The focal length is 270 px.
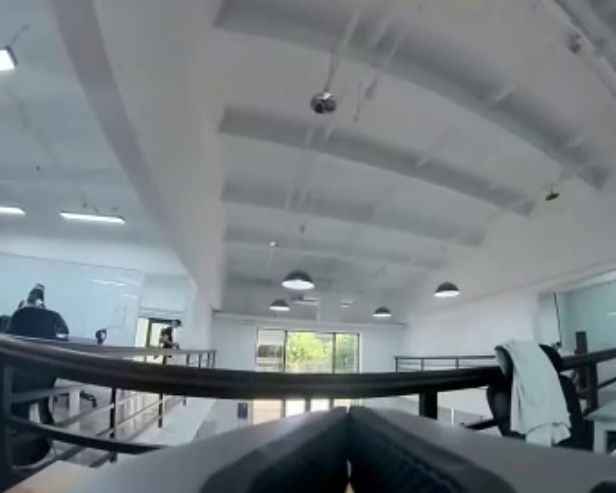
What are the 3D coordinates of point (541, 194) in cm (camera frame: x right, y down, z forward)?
(393.3, -99.0, 366.6)

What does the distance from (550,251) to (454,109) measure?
3.345 metres

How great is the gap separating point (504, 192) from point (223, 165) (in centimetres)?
472.2

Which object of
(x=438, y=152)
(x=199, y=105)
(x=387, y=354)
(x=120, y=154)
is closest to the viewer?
(x=120, y=154)

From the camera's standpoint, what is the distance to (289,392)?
2.332 ft

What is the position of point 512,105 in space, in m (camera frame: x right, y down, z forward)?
(2.266, -1.680, 2.444)

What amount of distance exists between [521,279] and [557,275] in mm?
692

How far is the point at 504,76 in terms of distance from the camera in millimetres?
2155

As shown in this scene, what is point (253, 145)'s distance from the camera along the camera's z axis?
3717mm

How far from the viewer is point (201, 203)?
345.8 cm

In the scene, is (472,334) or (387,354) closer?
(472,334)

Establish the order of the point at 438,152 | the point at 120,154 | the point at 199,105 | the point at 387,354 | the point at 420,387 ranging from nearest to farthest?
1. the point at 420,387
2. the point at 120,154
3. the point at 199,105
4. the point at 438,152
5. the point at 387,354

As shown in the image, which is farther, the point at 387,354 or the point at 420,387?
the point at 387,354

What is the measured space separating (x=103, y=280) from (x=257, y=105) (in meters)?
4.213

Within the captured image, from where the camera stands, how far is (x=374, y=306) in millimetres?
6276

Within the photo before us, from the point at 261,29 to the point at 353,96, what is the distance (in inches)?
47.58

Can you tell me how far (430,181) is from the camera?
3772 mm

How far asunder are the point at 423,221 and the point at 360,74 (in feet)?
11.081

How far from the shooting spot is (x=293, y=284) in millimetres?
4394

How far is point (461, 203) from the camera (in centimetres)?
437.6

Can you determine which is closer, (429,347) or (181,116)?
(181,116)

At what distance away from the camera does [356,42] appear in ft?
7.268

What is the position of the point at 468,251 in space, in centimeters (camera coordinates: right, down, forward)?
(357.0, 7.5, 543.6)
